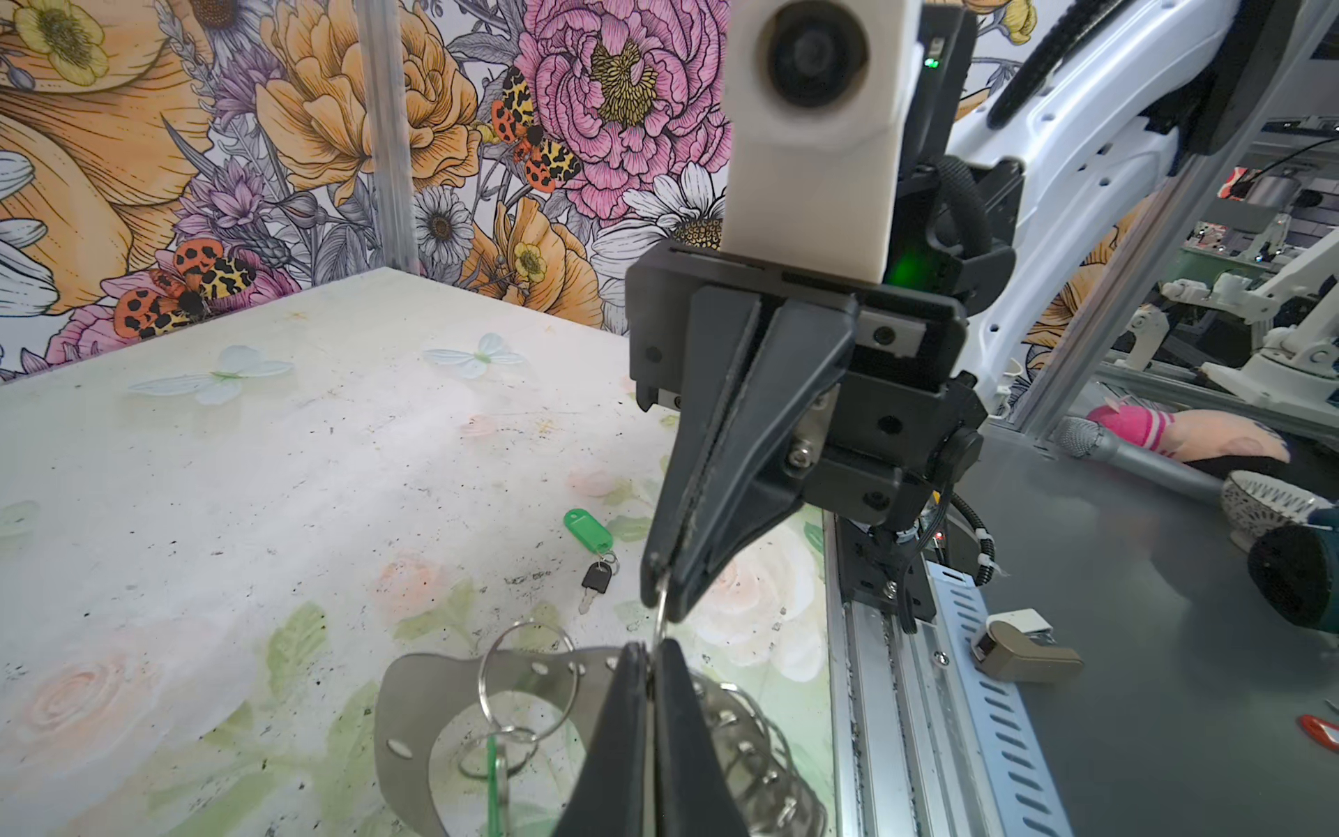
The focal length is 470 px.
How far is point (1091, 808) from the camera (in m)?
0.274
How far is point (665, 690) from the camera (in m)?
0.079
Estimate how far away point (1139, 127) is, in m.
0.293
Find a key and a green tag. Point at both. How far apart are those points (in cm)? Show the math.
Key: at (597, 577), depth ≈ 34.4 cm
Green tag: at (593, 536), depth ≈ 37.7 cm
Gap across the image ≈ 2.1 cm
Depth gap = 37.7 − 34.4 = 3.3 cm
Total distance = √(gap across the image² + depth gap²) = √(2.1² + 3.3²) = 3.9 cm
